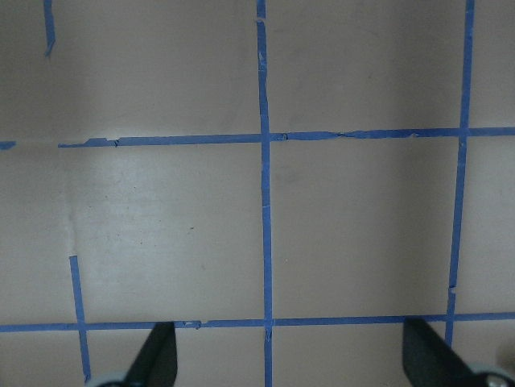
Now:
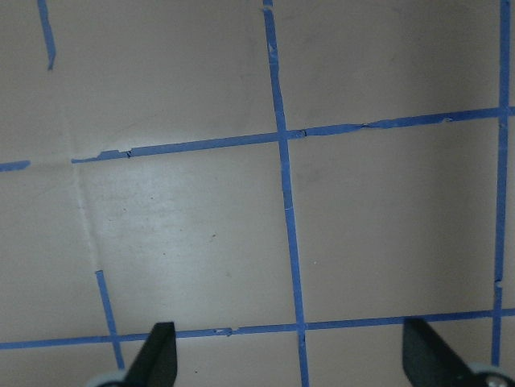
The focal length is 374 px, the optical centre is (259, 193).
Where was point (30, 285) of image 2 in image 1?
out of view
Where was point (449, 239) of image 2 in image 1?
[410, 245]
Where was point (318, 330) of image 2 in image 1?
[284, 327]
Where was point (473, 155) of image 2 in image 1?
[435, 169]
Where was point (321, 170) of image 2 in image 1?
[299, 172]
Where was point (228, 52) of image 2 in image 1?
[222, 55]
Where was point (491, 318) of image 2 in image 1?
[444, 323]
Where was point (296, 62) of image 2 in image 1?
[283, 71]
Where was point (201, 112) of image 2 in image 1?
[191, 109]
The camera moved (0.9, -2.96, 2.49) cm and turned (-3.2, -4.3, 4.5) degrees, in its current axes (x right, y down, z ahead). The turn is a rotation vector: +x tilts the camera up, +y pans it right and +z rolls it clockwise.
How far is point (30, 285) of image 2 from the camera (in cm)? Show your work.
Match in image 1: out of view, so can't triangulate
Depth ≈ 51.2 cm
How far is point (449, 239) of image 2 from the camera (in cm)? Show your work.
Match in image 1: (410, 245)
Lens distortion: small
Without the rotation = (410, 245) rotated by (3.2, 4.3, -4.5) degrees = (446, 212)
Parallax in y = 212 - 239 = -27 px
Pixels from centre = 212 - 193 = 19 px
Depth = (focal length × move down - pixels from centre × move ahead) / parallax = (374 × (-2.96) - 19 × 2.49) / (-27) = (-1107.04 - 47.31) / (-27) = -1154.35 / (-27) = 42.8 cm
